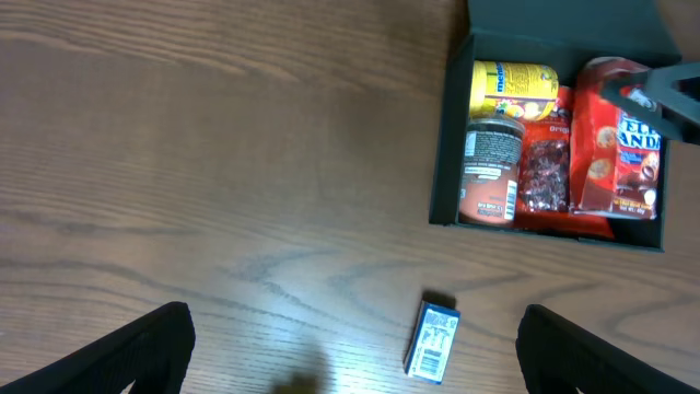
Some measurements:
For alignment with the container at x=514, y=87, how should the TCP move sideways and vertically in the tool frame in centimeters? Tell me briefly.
Move the gripper 15.7 centimetres right and 1.7 centimetres up.

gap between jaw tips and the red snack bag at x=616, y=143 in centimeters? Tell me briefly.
Approximately 33.4 centimetres.

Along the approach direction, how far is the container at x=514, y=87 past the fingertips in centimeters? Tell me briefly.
Estimated 28.3 centimetres.

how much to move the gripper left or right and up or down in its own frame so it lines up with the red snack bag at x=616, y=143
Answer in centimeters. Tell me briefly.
Move 23.7 centimetres right and 2.4 centimetres down.

